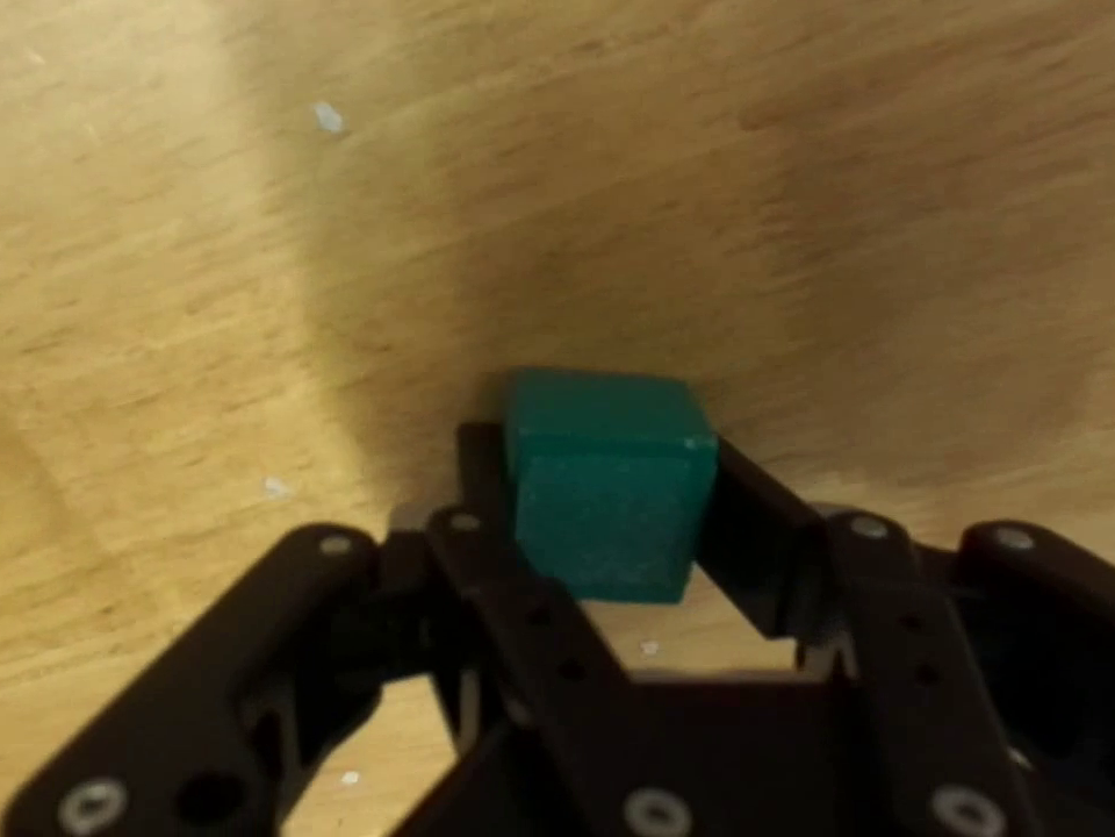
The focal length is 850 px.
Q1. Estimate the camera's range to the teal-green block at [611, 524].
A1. 0.140 metres

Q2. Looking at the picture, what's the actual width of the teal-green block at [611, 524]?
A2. 0.033 metres

